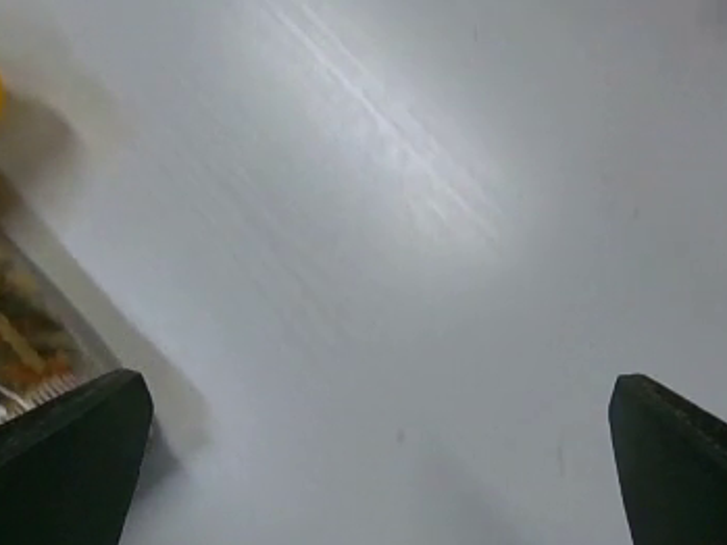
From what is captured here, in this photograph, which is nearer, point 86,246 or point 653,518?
point 653,518

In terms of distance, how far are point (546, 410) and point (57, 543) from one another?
0.899 ft

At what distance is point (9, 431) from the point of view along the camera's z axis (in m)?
0.11

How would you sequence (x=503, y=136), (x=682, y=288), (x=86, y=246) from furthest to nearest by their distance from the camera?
1. (x=86, y=246)
2. (x=503, y=136)
3. (x=682, y=288)

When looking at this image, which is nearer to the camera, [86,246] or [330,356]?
[330,356]

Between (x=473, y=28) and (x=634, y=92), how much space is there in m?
0.08

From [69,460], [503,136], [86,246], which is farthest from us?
[86,246]

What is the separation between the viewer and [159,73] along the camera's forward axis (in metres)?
0.41

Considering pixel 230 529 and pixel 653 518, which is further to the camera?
pixel 230 529

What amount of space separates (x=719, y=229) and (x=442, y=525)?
0.588 feet

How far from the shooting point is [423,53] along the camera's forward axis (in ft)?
1.25

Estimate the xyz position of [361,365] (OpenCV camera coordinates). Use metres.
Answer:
(-0.001, 0.043, 0.379)

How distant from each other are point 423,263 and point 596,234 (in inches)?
3.10

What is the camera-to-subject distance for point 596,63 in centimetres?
36.4

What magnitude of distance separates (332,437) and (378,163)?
130mm

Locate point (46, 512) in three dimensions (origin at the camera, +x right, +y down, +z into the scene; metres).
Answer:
(-0.043, 0.033, 0.112)

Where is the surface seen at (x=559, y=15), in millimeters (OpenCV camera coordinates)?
(89, -117, 369)

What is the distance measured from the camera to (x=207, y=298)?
399 millimetres

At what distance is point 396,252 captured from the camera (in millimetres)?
379

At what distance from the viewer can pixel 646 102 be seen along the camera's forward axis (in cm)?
35.7

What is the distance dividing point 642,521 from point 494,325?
0.24 m

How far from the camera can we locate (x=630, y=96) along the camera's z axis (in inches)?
14.15

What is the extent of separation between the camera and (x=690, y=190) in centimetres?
35.1
